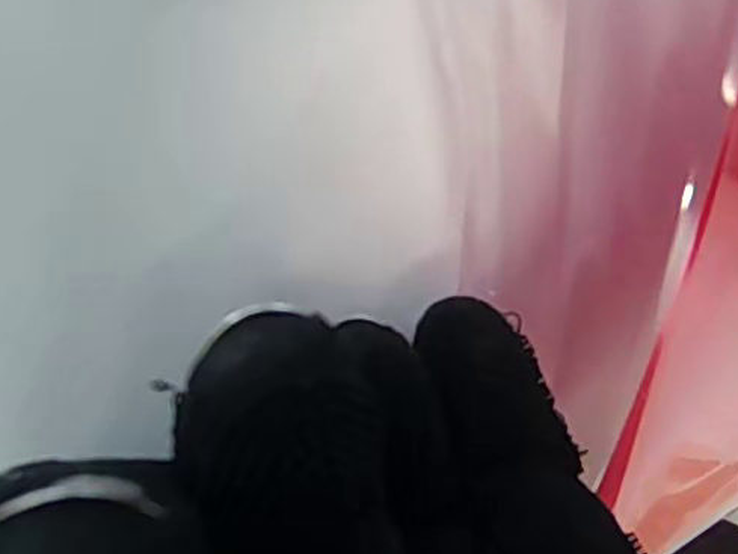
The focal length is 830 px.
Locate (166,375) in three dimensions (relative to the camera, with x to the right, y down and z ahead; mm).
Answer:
(-25, 13, 112)

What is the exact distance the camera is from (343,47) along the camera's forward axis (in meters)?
0.109

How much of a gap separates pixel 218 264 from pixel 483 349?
3.5 centimetres

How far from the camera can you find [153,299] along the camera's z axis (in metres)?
0.107

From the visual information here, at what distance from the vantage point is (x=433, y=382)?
109 millimetres

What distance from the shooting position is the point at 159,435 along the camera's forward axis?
0.114m

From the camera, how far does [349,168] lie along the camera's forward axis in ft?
0.379

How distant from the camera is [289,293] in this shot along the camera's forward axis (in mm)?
117

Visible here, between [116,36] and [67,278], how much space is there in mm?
27

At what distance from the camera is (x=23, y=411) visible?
0.338 ft

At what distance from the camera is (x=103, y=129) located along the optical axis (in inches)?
3.84

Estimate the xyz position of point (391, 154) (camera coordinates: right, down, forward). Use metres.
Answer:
(0.004, -0.017, 0.118)

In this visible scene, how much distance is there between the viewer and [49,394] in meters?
0.104

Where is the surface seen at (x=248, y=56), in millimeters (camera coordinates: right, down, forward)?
(-13, -25, 103)

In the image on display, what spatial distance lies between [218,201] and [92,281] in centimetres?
1.7
